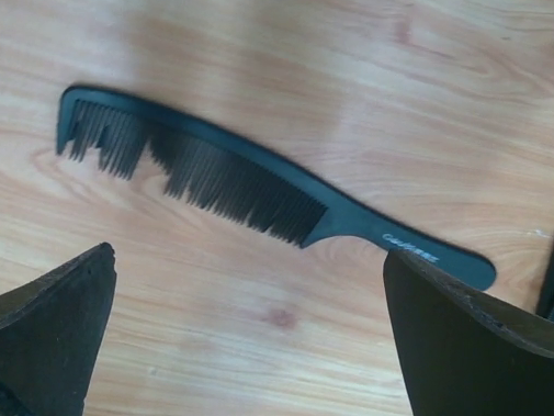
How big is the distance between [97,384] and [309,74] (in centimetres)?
19.7

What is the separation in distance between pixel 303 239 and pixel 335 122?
0.181 ft

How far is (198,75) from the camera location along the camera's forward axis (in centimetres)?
17.0

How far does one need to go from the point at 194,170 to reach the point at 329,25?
0.075 m

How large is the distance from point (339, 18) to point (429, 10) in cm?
3.1

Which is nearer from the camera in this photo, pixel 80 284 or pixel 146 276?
pixel 80 284

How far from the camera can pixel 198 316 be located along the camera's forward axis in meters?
0.231

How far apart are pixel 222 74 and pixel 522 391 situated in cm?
13.5

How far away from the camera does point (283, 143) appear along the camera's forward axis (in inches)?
7.36

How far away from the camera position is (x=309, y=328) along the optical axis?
241 millimetres

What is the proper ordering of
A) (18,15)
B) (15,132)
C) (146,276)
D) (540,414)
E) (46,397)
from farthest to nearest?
(146,276), (15,132), (18,15), (46,397), (540,414)

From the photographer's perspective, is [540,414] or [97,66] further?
[97,66]

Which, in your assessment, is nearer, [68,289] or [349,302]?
[68,289]

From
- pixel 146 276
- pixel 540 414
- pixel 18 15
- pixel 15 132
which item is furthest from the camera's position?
pixel 146 276

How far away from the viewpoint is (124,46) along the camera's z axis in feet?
0.534

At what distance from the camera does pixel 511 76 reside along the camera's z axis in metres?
0.180

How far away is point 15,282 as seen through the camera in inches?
8.36

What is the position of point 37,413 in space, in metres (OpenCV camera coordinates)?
(-0.048, 0.041, 0.093)

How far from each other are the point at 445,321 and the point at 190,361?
0.569ft

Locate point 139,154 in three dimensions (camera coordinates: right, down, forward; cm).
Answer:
(-5.4, -2.1, 18.4)

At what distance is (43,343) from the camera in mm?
95

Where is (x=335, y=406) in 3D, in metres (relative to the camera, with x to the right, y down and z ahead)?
(0.033, 0.114, 0.274)

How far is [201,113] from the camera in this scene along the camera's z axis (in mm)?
178
